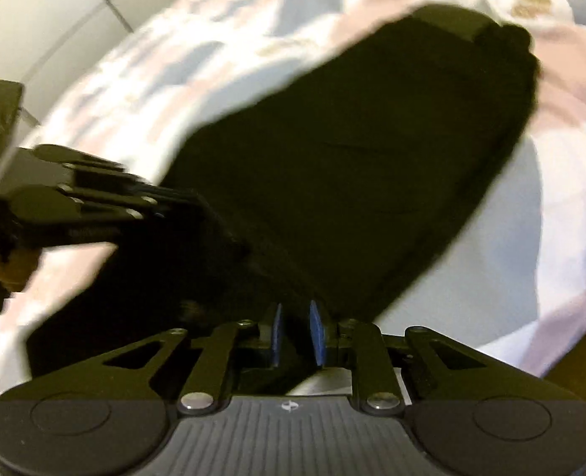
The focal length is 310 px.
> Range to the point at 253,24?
47.1 cm or so.
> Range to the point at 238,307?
18.3 cm or so.
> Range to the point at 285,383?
15.4 cm or so.
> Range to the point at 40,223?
12.1 cm or so.
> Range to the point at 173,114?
40.2 cm or so.
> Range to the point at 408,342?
8.6 cm or so.
